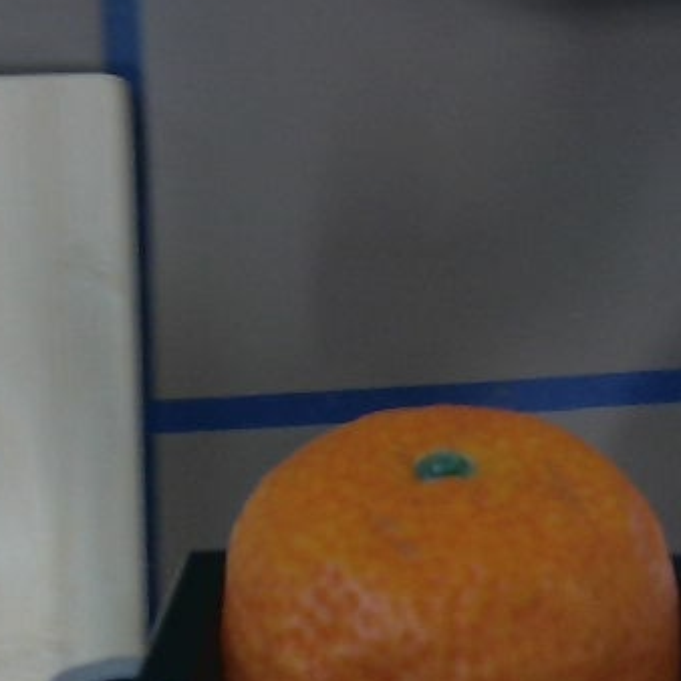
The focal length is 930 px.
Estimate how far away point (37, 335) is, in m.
0.240
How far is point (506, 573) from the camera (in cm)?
12.8
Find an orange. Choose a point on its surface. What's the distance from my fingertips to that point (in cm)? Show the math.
Where the fingertips would meet: pixel (436, 612), depth ≈ 16.0 cm
Orange: pixel (450, 585), depth ≈ 12.7 cm
Ahead = object depth - fingertip depth = 12.7 - 16.0 = -3.3 cm
Right of the fingertips ≈ -0.1 cm
Down from the fingertips ≈ -1.6 cm
Straight-line distance = sqrt(ahead^2 + right^2 + down^2) = sqrt((-3.3)^2 + (-0.1)^2 + (-1.6)^2) = 3.7 cm
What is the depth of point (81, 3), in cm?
23.4
